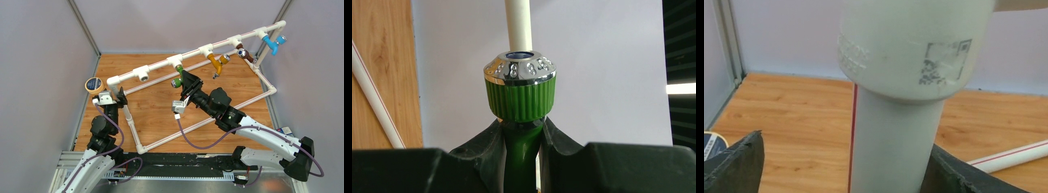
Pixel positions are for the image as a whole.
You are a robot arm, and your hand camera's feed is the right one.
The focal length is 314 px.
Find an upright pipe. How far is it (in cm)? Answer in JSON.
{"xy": [888, 171], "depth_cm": 8.7}
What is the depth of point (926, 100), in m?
0.069
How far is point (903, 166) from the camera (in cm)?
8.6
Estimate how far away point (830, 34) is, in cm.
67.6
